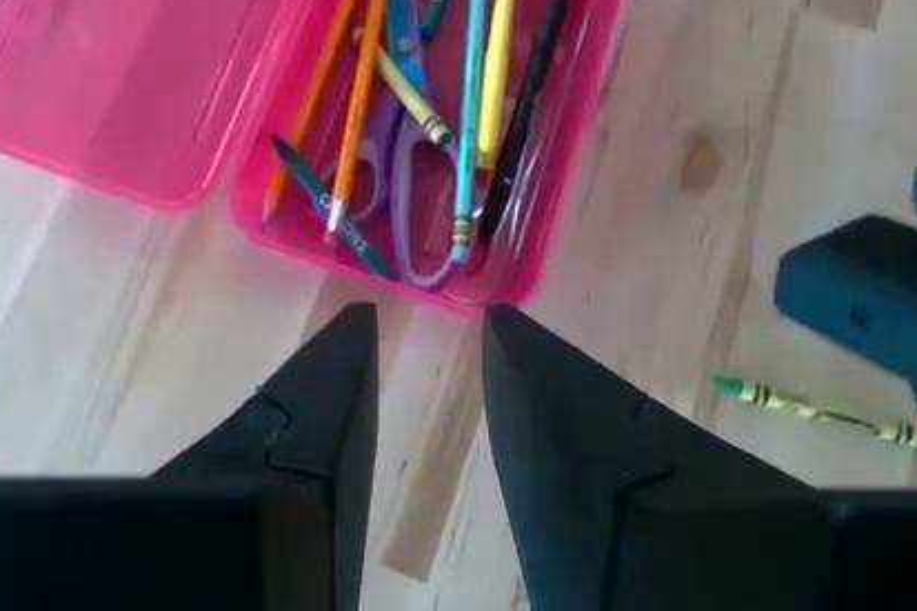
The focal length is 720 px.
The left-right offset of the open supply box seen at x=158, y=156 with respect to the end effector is 0.12 m left.
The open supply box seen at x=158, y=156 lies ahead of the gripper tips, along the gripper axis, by 0.25 m.
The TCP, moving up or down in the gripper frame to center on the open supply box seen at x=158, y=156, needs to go 0.04 m down.
